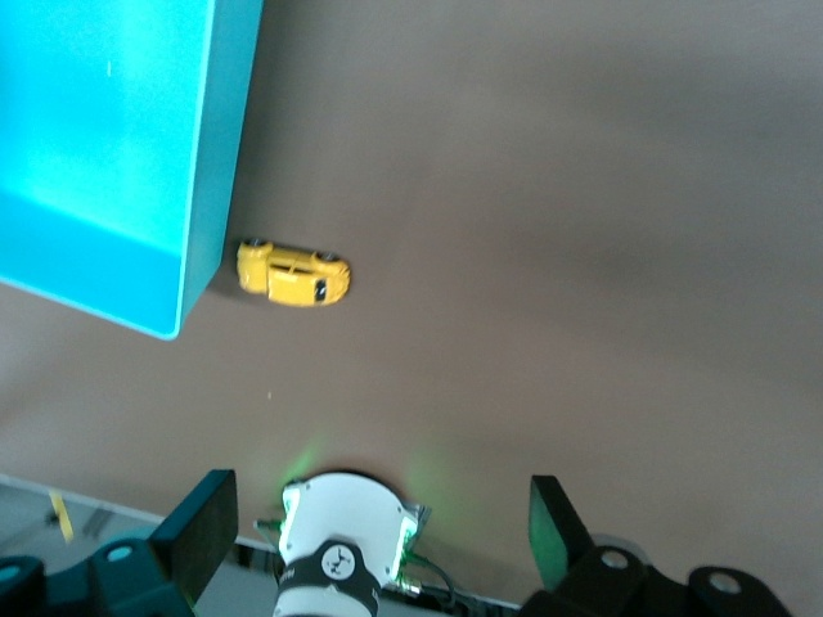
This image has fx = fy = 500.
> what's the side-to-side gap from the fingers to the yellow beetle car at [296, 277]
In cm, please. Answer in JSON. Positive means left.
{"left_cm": 9.7}
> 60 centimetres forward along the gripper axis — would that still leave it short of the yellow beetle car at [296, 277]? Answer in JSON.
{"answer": false}
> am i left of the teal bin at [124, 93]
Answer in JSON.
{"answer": false}
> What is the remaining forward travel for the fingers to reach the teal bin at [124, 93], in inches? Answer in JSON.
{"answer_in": 10.2}
